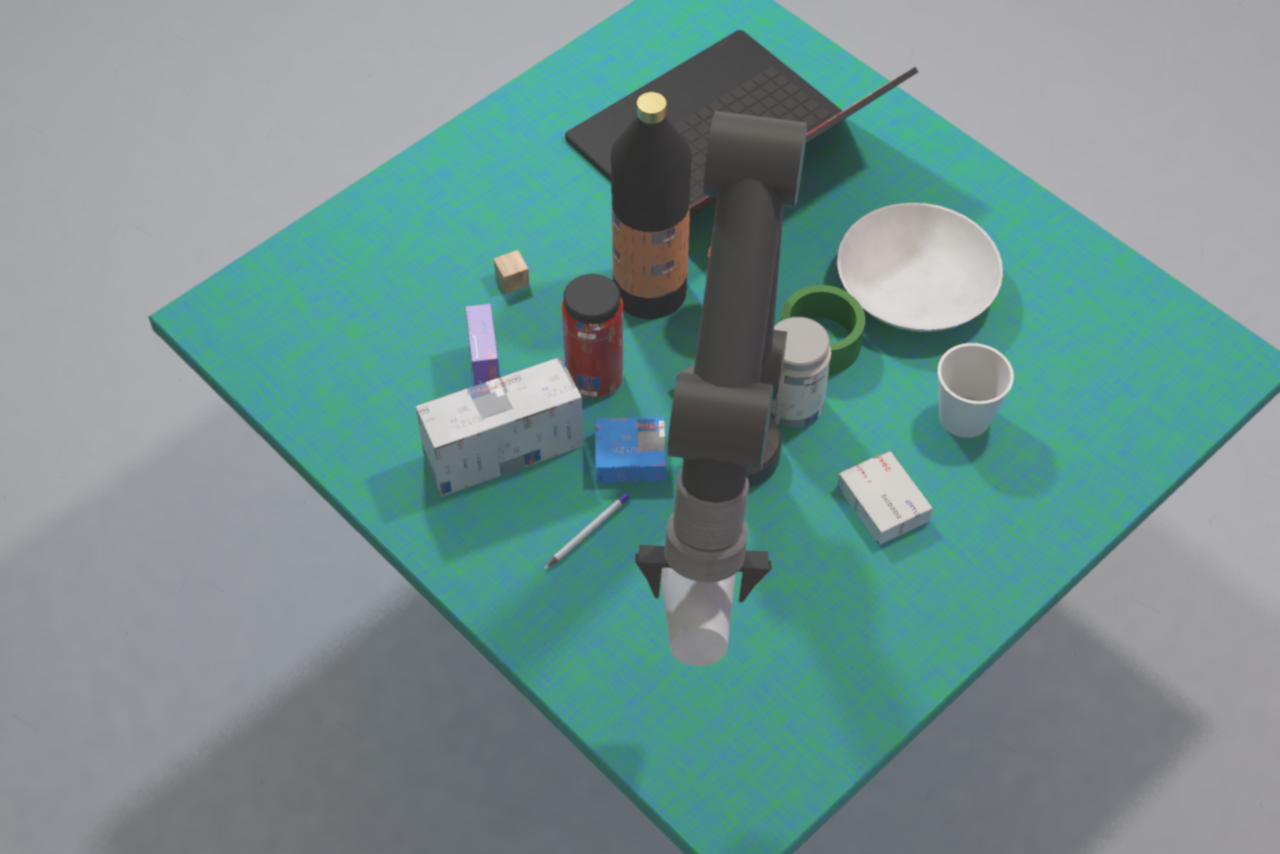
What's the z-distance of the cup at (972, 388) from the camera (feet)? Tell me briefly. 7ft or so.
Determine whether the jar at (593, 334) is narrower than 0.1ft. no
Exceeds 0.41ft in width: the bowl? yes
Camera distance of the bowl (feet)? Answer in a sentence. The bowl sits about 7ft away.
